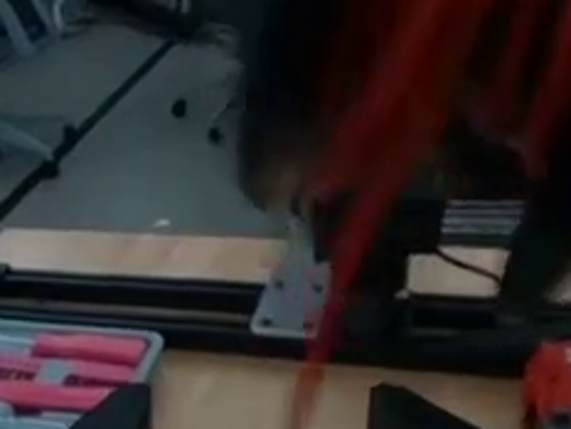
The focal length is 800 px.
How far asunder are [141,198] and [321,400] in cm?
224.1

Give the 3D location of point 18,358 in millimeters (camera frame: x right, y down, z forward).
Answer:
(-200, 108, 573)

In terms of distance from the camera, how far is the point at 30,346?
586 millimetres

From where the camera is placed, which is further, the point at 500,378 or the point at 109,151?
the point at 109,151

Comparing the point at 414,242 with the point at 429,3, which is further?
the point at 414,242

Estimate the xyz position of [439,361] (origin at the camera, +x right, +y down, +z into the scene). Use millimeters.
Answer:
(107, 104, 572)

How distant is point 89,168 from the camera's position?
2.970m

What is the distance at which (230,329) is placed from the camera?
0.600 metres

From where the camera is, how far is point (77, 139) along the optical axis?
3.237 m

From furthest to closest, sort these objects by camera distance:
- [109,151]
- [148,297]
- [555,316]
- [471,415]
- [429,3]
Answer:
1. [109,151]
2. [148,297]
3. [555,316]
4. [471,415]
5. [429,3]

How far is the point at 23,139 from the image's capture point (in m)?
2.993

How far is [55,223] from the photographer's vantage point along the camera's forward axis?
101.57 inches

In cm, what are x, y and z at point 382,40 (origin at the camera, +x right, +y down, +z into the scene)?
(0.9, -1.7, 8.2)

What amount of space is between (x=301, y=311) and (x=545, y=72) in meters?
0.534

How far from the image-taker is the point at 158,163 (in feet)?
9.791

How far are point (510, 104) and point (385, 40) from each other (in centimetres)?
1.4

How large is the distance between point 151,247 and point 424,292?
26.0 centimetres

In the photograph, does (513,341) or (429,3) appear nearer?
(429,3)

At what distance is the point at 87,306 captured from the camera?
2.118 ft

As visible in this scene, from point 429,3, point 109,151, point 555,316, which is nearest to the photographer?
point 429,3

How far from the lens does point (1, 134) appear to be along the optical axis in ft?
9.920

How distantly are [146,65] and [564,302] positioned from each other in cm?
367.2

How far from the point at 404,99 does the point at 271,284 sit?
1.842 ft
